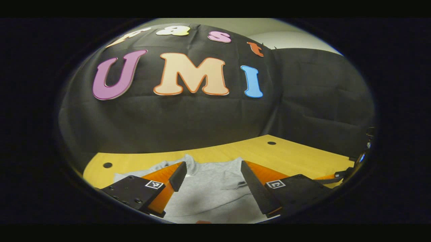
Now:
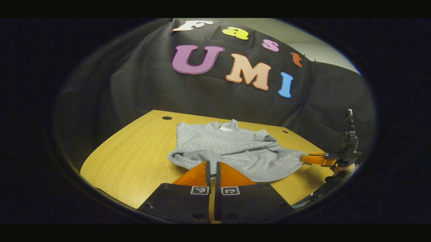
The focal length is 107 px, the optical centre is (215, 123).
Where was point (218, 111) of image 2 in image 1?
[164, 143]
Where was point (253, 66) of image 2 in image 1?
[197, 65]
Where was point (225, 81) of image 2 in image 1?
[157, 98]
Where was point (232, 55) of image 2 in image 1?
[162, 56]
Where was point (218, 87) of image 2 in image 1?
[151, 109]
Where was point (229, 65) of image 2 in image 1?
[158, 71]
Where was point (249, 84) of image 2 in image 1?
[197, 92]
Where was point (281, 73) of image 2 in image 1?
[241, 67]
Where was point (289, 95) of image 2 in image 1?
[260, 94]
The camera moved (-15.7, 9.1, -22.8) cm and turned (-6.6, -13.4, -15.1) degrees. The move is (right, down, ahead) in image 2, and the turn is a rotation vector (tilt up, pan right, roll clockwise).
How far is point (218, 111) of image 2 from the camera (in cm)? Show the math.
Same point in image 1: (164, 143)
Lens distortion: too large to triangulate
Depth: about 72.9 cm
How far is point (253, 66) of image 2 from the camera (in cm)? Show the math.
Same point in image 1: (197, 65)
Lens distortion: too large to triangulate
Depth: about 62.4 cm
